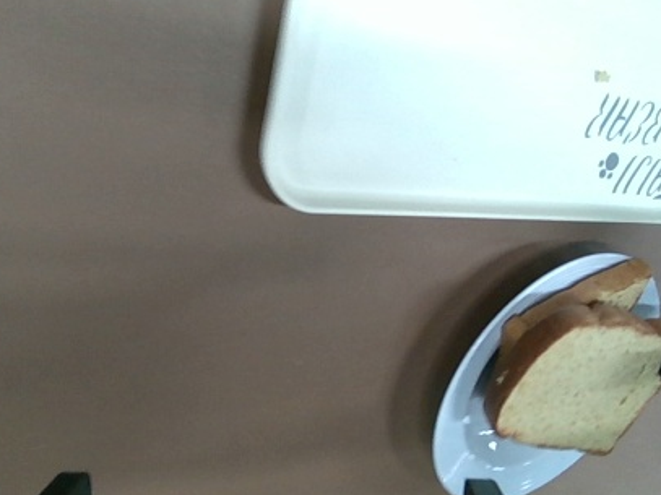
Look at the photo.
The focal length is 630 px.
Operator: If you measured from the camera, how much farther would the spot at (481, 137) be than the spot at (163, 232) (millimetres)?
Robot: 71
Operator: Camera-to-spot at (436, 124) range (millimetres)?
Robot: 356
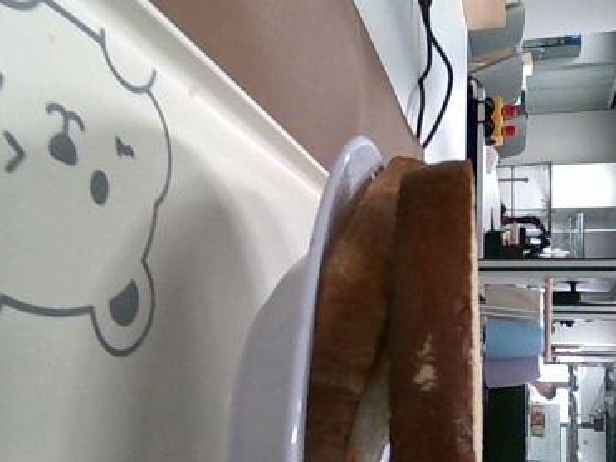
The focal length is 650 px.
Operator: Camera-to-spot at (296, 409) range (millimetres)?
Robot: 136
